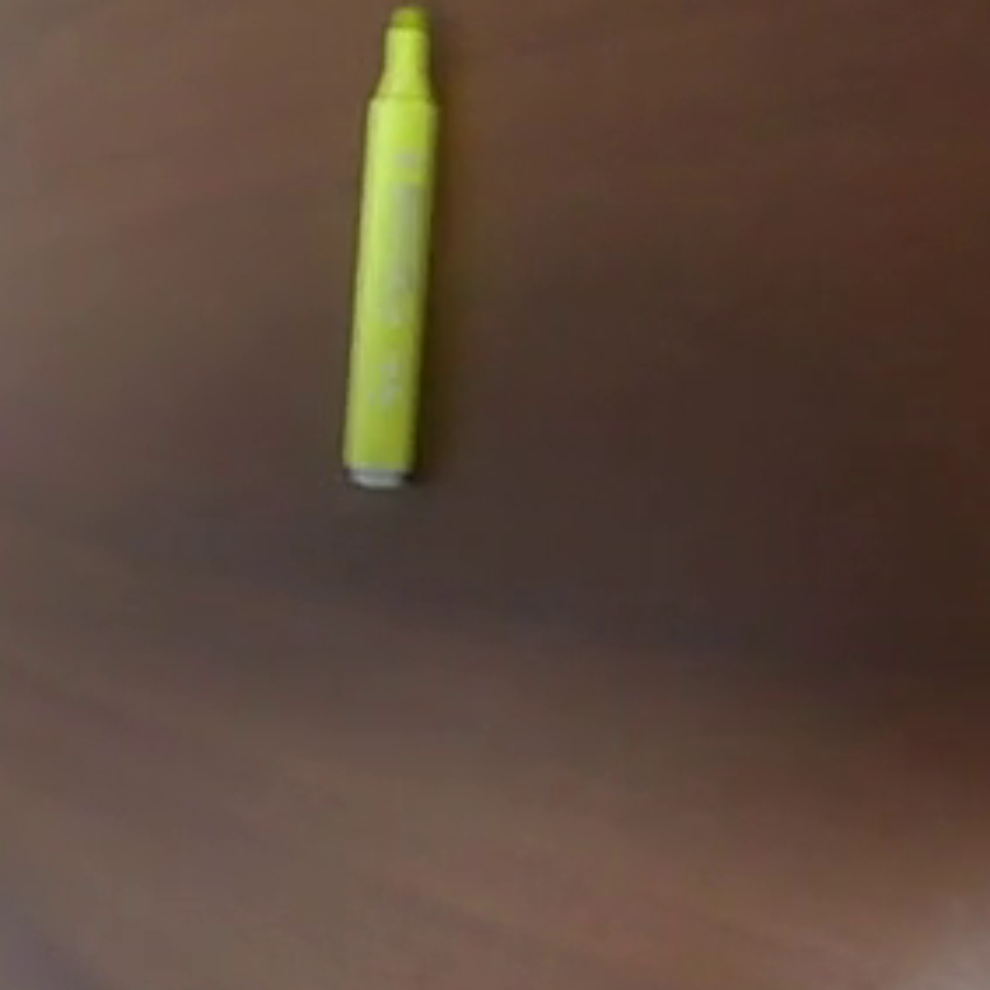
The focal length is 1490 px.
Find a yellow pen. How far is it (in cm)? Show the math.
Location: (393, 257)
Edges: (378, 488), (410, 7)
Apparent size = sqrt((410 - 378)**2 + (488 - 7)**2) = 482 px
Real size ~ 12.4 cm
Depth = focal length * real size / apparent size = 1490 * 12.4 / 482 = 38.3 cm
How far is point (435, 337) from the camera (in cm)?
37.6
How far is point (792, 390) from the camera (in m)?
0.282
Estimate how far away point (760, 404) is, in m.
0.289
